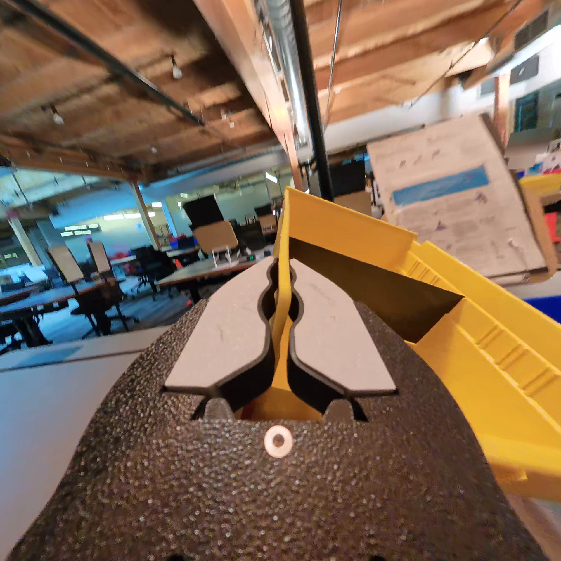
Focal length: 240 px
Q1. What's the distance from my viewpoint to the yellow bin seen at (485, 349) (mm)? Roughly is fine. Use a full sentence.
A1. The distance between the lens and the yellow bin seen at (485, 349) is 205 mm.

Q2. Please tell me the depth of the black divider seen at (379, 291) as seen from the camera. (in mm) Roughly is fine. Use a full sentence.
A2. Looking through the camera, the black divider seen at (379, 291) is about 248 mm away.

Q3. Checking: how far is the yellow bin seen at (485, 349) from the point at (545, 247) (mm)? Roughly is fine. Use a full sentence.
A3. The direct distance between the yellow bin seen at (485, 349) and the point at (545, 247) works out to 530 mm.

